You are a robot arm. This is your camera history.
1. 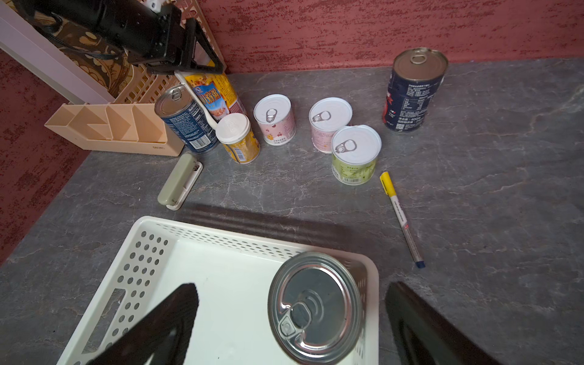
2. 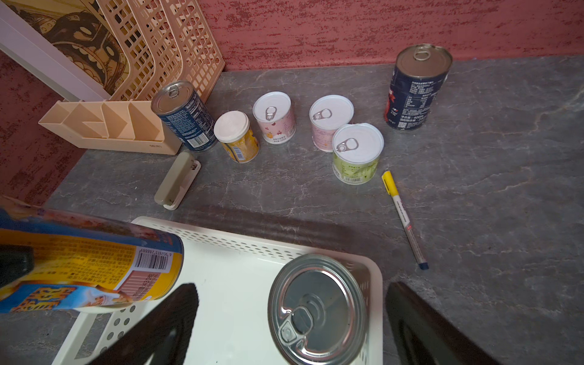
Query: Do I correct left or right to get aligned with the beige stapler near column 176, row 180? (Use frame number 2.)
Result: left
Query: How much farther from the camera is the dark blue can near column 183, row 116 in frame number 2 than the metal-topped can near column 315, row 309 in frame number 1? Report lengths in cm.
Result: 19.2
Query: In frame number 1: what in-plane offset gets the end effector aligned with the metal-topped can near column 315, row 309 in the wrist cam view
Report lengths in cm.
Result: 2.4 right; 9.5 down
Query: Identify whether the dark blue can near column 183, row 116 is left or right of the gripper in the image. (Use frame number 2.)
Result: left
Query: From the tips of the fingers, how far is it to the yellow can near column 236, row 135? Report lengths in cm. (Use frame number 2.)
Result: 30.4
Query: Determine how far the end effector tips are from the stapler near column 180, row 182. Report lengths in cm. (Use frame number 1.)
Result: 36.8
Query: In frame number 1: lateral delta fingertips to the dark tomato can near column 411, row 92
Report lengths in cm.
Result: 18.6 right
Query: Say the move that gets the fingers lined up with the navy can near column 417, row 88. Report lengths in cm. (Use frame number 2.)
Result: 19.0 right; 6.4 up
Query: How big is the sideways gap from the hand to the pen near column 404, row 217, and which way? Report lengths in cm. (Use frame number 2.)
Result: 16.7 right
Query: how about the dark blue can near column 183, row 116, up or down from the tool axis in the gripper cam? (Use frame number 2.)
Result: up
